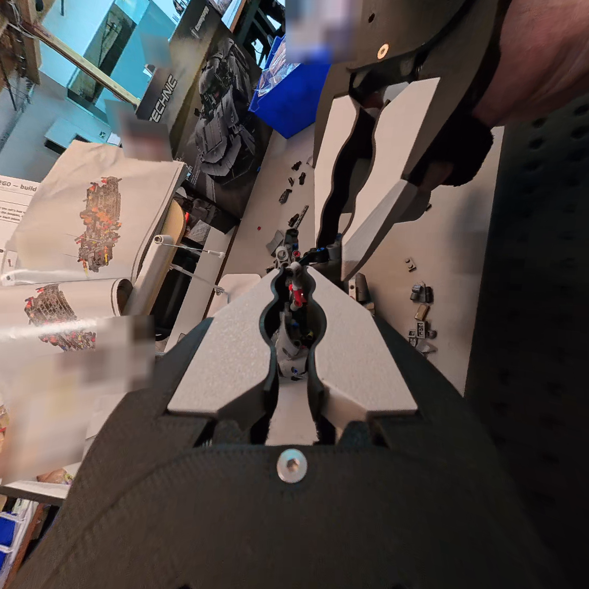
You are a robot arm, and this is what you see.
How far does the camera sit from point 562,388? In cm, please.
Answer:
Around 15.2 cm.
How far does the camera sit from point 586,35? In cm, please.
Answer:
Around 11.2 cm.
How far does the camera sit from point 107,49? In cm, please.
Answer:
Around 494.4 cm.
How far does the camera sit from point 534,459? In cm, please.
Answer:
Around 15.0 cm.
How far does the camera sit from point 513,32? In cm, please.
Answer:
Around 11.1 cm.
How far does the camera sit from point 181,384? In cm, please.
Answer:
Around 6.9 cm.
